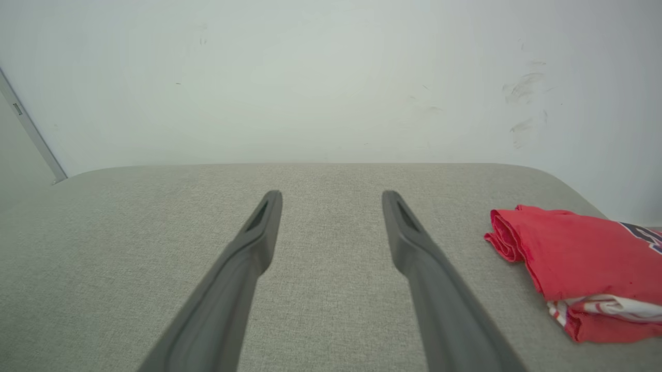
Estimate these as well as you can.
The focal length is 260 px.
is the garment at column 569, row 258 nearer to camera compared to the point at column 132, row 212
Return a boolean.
true
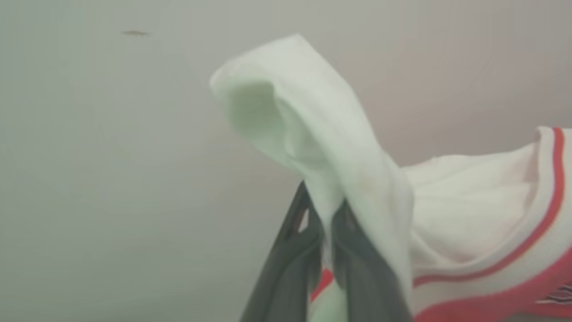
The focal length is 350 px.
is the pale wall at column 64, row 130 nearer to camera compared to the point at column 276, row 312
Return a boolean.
false
